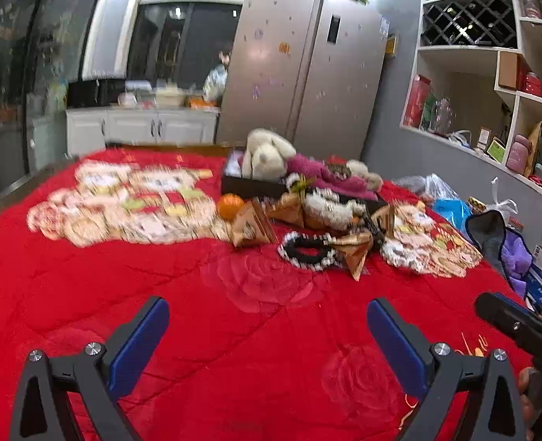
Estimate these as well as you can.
Camera distance of the black-and-white scrunchie seen at (305, 251) in m? Use a full sentence.
Answer: The scene depth at the black-and-white scrunchie seen at (305, 251) is 0.298m.
Which one is farther, camera-wise: the cream plush dog seen at (266, 153) or the surface at (368, 279)? Use a full sentence.
Answer: Between the surface at (368, 279) and the cream plush dog seen at (266, 153), the one that lies farther from the camera is the cream plush dog seen at (266, 153).
is the camera less than 0.7m away from the surface at (376, 211)
Return a boolean.
Answer: true
From where this photo was taken, how far away is the surface at (404, 289) in m? Use a full sentence.
Answer: The distance between the camera and the surface at (404, 289) comes out to 0.260m.
Out of the surface at (382, 285) and the surface at (171, 379), which is closer in? Use a full sentence.
Answer: Depth-wise, of the surface at (382, 285) and the surface at (171, 379), the nearer is the surface at (171, 379).
Report the depth value at the surface at (172, 405). (Unit: m) Use a full sentence.
Answer: The distance from the camera to the surface at (172, 405) is 0.109m.
Roughly how far is the black-and-white scrunchie seen at (305, 251) from the surface at (258, 388) in the actual scene in m? Use a full sentence.
Answer: Measured point to point, the black-and-white scrunchie seen at (305, 251) and the surface at (258, 388) are 0.187m apart.
